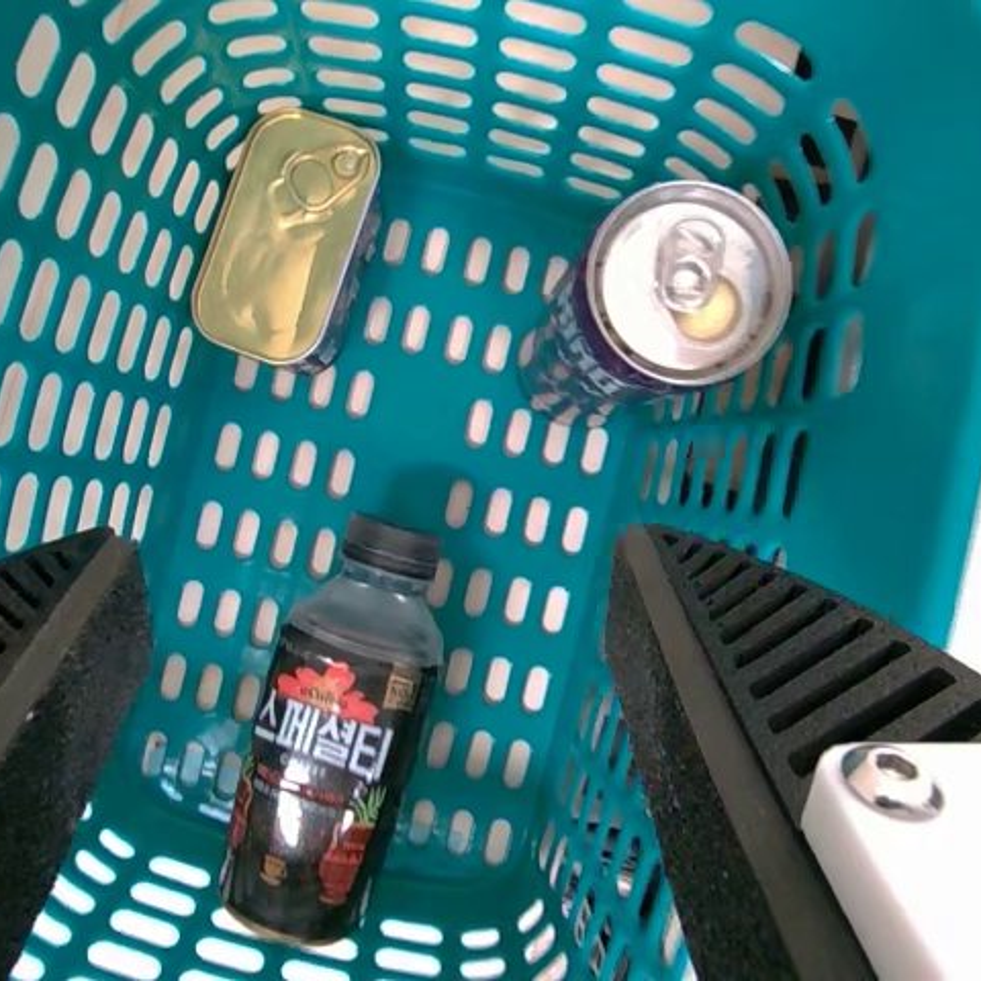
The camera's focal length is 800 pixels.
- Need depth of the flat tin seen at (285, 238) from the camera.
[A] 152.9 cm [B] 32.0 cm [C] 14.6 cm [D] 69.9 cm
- [B]
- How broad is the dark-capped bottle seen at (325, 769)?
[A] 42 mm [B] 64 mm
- [B]
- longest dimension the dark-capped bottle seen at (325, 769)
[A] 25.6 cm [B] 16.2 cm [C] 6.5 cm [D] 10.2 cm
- [B]
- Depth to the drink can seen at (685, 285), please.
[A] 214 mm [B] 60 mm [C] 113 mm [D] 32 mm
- [A]
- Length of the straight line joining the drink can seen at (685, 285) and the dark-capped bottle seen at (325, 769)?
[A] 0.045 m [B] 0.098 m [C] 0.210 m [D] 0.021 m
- [C]
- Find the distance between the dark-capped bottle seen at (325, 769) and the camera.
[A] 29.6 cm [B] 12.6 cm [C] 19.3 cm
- [A]
